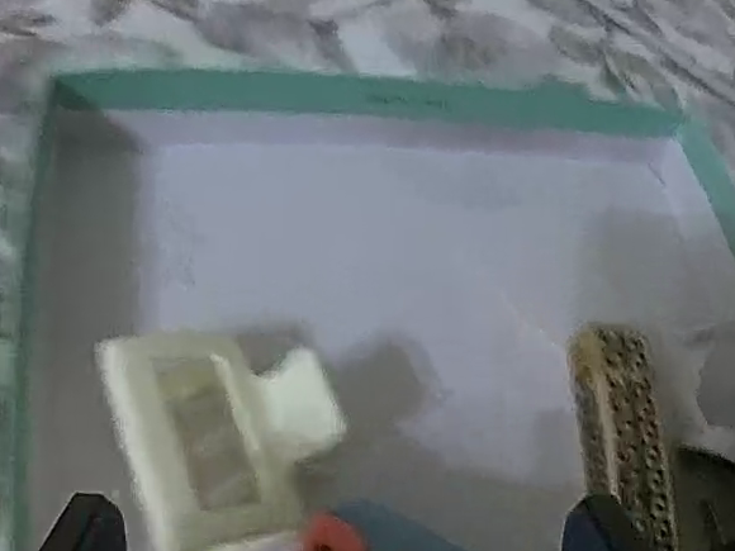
[request] Locate the box and estimate the distance from the camera (m).
[reply] column 369, row 96, 0.24 m
[request] For a 0.02 m opening, is the white clip near column 210, row 445 narrow enough? True or false?
[reply] false
[request] Locate the patterned block and estimate the distance from the camera (m).
[reply] column 622, row 438, 0.20 m
